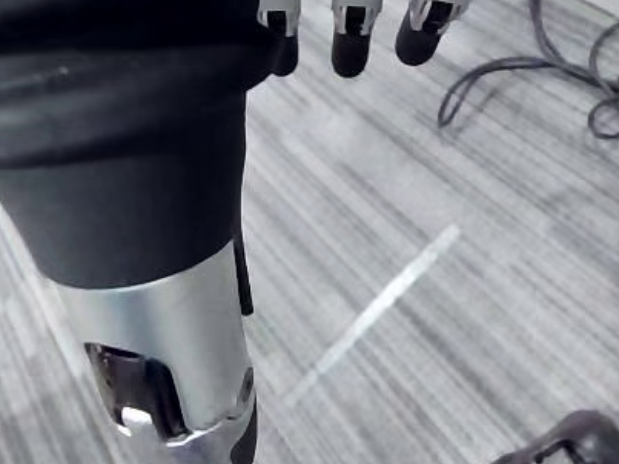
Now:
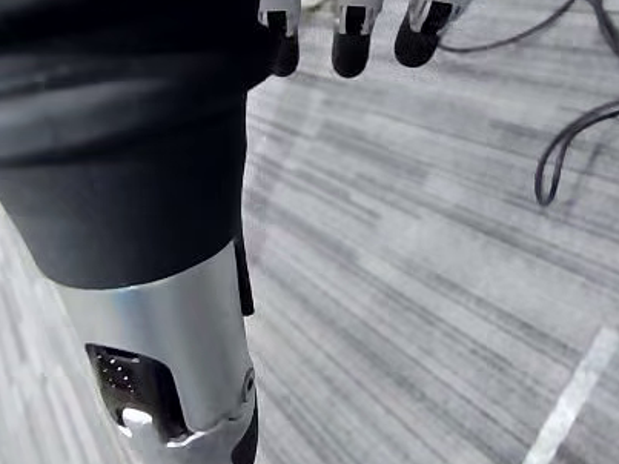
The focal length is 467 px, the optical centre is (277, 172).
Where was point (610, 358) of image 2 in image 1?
[449, 246]
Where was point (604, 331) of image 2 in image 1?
[451, 226]
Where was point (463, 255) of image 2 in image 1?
[367, 154]
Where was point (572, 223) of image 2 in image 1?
[456, 145]
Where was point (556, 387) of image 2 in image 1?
[406, 260]
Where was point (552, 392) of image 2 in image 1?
[402, 262]
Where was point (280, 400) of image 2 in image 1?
hidden
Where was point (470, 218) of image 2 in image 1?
[381, 126]
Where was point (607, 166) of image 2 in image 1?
[494, 108]
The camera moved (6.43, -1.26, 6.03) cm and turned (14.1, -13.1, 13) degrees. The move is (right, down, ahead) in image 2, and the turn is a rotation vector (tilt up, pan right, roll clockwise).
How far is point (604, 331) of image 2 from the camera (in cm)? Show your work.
In image 1: (451, 226)
Lens distortion: small
With the camera's turn undone = (451, 226) rotated by (-14.1, 13.1, -13) degrees = (624, 300)
Parallax in y = 300 − 331 = -31 px
Pixels from centre = 300 − 172 = 128 px
Depth = (focal length × move down − pixels from centre × move ahead) ÷ parallax = (467 × (-1.26) − 128 × 6.03) ÷ (-31) = (-588.42 − 771.84) ÷ (-31) = -1360.26 ÷ (-31) = 43.9 cm
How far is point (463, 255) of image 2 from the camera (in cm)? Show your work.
In image 1: (367, 154)
Lens distortion: small
With the camera's turn undone = (367, 154) rotated by (-14.1, 13.1, -13) degrees = (494, 238)
Parallax in x = 494 − 463 = 31 px
Pixels from centre = 494 − 277 = 217 px
Depth = (focal length × move right − pixels from centre × move ahead) ÷ parallax = (467 × 6.43 − 217 × 6.03) ÷ 31 = (3002.81 − 1308.51) ÷ 31 = 1694.3 ÷ 31 = 54.7 cm
